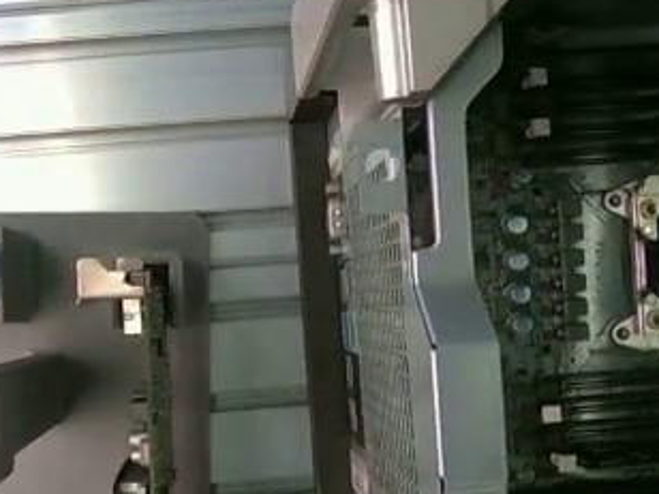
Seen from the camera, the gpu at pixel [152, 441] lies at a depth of 28.0 cm.
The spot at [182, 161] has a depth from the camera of 36.8 cm.
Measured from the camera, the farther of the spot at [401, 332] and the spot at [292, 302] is the spot at [292, 302].
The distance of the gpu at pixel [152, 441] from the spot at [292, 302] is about 10.9 cm.
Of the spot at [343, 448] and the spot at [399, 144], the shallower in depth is the spot at [399, 144].
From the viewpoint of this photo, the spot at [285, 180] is 37.2 cm away.
